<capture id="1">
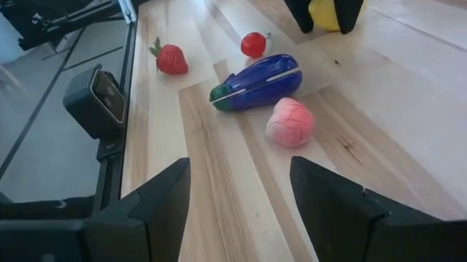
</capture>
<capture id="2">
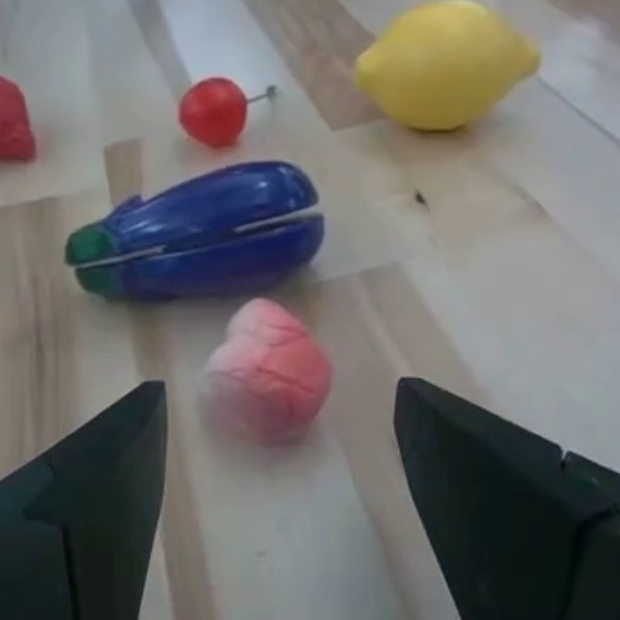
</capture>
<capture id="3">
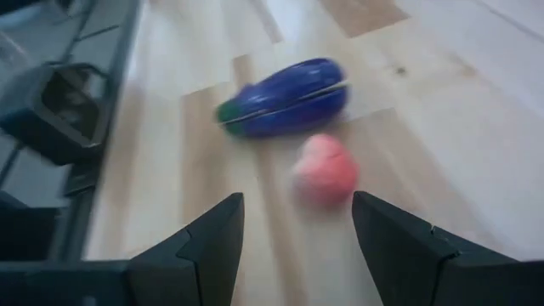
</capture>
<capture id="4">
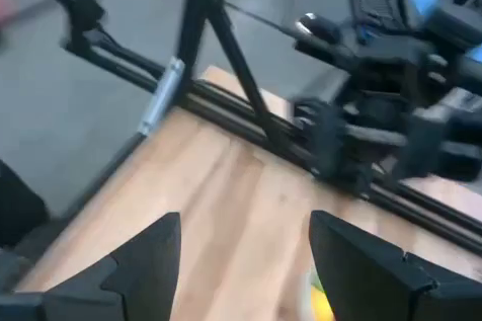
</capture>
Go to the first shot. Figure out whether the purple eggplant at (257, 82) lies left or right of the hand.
right
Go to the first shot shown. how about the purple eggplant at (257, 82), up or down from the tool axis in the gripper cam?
up
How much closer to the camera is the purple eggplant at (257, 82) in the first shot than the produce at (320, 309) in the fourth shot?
0.254 metres
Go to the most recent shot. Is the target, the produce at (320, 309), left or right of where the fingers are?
right
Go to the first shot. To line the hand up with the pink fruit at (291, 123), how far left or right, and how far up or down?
right by 0.034 metres, up by 0.001 metres
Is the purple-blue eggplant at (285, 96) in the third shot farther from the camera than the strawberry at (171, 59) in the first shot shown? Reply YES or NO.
NO
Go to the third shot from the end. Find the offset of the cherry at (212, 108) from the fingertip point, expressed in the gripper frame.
left by 0.017 metres, up by 0.047 metres, forward by 0.127 metres
